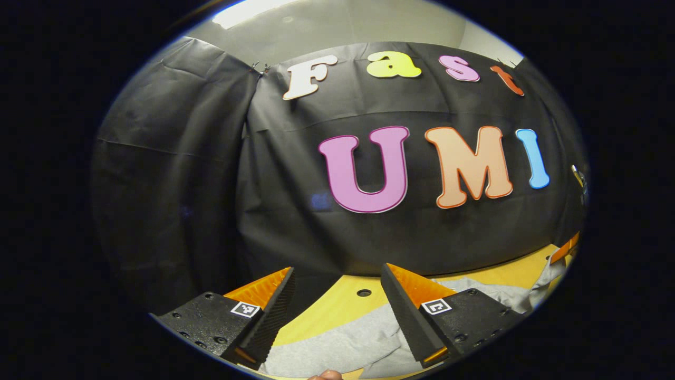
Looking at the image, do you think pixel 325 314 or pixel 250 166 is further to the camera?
pixel 250 166

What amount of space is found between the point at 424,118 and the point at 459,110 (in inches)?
6.73

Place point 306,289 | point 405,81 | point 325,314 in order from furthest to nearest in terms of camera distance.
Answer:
point 306,289, point 405,81, point 325,314

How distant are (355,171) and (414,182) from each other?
7.92 inches

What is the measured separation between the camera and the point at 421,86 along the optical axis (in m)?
0.474

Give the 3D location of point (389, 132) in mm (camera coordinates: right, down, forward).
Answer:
(167, -219, 488)

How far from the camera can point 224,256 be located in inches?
19.56

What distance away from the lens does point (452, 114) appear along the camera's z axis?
0.447 metres

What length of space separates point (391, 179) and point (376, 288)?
1.426 feet

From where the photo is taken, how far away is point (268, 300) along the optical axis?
80mm

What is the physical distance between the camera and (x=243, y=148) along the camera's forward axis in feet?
2.126

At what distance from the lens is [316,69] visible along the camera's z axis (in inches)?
23.85

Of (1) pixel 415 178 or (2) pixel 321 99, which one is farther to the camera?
(2) pixel 321 99

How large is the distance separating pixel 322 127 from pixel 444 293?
63.7cm

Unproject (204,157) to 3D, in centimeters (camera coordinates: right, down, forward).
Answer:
(-45.5, -14.0, 43.8)

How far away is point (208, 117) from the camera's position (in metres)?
0.423

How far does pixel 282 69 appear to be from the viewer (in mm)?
659

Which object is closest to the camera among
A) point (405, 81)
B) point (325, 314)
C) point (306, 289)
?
point (325, 314)

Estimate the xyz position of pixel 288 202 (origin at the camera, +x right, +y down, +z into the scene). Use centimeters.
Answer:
(-19.0, 4.0, 63.5)

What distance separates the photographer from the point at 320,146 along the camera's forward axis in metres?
0.593

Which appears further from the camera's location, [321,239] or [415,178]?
[321,239]

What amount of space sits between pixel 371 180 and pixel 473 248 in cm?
50.3

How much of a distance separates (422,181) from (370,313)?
1.598 feet
